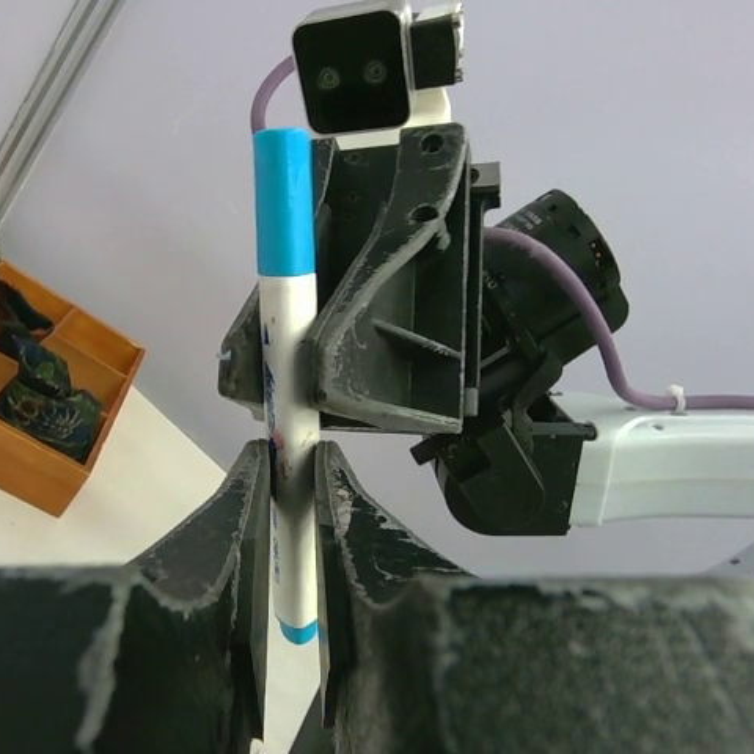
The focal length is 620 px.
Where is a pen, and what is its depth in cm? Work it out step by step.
Pixel: (285, 203)
Edges: (282, 129), (298, 642)
Size in the image = sqrt((298 - 282)^2 + (642 - 129)^2) = 513 px
Physical size ≈ 12.0 cm
Depth = focal length * physical size / size in the image = 620 * 12.0 / 513 = 14.5 cm
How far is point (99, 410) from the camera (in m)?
0.50
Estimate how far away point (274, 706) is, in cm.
45.6
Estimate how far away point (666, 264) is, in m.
0.60
